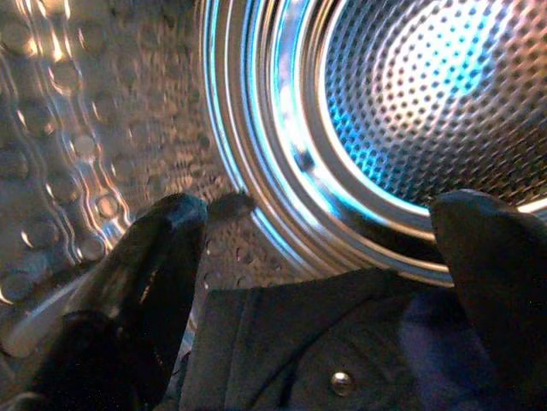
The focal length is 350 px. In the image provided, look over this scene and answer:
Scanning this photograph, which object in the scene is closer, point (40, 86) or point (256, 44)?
point (40, 86)

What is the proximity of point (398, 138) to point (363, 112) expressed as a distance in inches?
2.23

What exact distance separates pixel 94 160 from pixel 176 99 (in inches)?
5.60

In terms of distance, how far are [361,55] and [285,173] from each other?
0.581 feet

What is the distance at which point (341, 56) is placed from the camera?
1.436 ft

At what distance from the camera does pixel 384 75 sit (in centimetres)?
42.9

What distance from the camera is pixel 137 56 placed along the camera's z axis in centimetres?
34.8

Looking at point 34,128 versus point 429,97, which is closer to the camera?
point 34,128

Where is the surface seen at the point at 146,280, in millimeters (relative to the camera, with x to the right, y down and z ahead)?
(-22, 14, 60)

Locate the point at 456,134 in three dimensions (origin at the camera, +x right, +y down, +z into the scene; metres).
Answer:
(0.217, -0.080, 0.408)

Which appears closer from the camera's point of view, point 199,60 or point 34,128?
point 34,128

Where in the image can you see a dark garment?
(291, 351)

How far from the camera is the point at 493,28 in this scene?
0.356 m

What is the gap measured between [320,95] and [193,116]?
16.8cm

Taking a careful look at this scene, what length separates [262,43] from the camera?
0.436 metres

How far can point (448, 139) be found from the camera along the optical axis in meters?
0.416

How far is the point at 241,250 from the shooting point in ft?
1.547

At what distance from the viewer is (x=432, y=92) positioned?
0.408 m

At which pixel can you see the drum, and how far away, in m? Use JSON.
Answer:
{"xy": [402, 95], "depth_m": 0.428}
